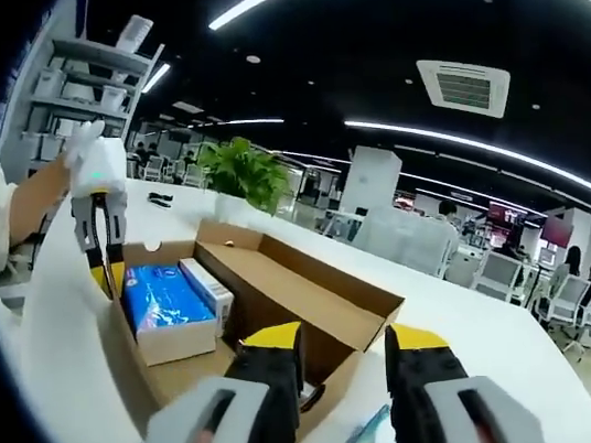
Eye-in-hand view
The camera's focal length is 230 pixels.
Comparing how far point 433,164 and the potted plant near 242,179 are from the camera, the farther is point 433,164.
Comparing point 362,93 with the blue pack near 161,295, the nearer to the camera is the blue pack near 161,295.
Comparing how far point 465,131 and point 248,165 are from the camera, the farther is point 465,131.
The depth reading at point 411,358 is 0.07 metres.
